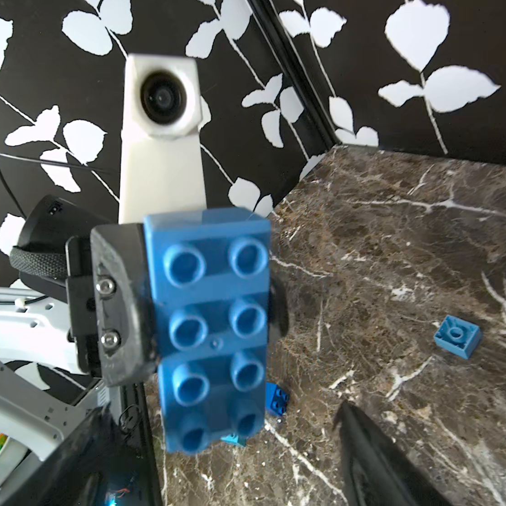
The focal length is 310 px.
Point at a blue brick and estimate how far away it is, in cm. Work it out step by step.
Position in the image: (206, 248)
Endpoints: (155, 336), (267, 325)
Span in the image = √((267 - 155)² + (336 - 325)²) = 113 px
True span ≈ 3.0 cm
Distance = focal length · true span / span in the image = 310 · 3.0 / 113 = 8.2 cm
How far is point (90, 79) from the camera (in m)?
0.58
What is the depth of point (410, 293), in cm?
42.8
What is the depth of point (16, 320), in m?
0.26
